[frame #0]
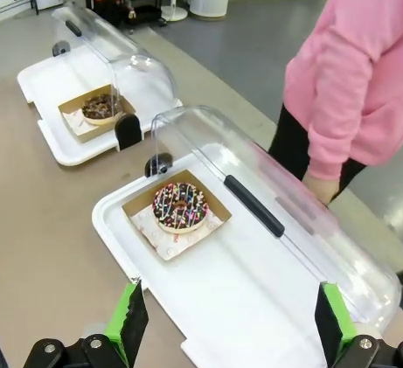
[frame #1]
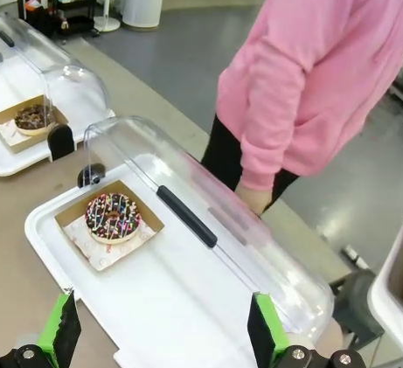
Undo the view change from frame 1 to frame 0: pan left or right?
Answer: right
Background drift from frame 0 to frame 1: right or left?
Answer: left
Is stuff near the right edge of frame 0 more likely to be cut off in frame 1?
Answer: no
